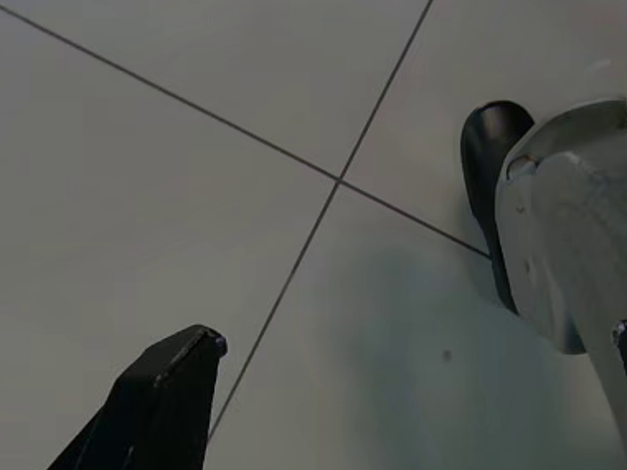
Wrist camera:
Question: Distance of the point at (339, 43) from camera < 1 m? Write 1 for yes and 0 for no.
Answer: 1

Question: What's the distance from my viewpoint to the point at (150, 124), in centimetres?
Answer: 61.9 cm

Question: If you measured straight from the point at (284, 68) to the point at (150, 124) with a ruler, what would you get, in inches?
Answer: 5.2 in

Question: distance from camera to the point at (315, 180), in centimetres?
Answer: 61.6 cm

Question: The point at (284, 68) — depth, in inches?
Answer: 23.8 in

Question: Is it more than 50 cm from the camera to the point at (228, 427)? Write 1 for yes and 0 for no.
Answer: 1

